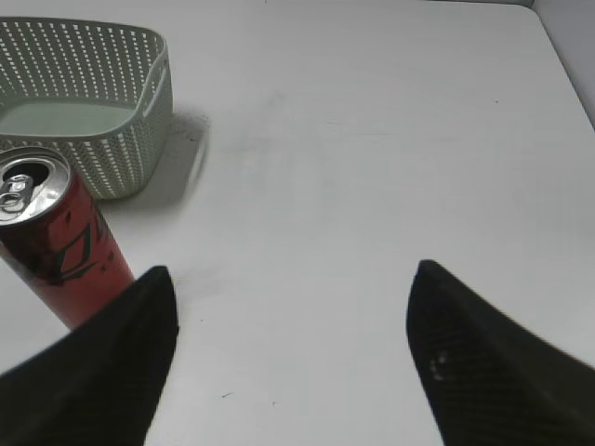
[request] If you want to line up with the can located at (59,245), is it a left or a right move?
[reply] The answer is left.
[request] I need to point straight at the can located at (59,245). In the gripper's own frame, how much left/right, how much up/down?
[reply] Move the gripper 12.0 centimetres left and 4.3 centimetres down.
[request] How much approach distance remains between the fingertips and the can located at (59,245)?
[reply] 11.1 centimetres more.
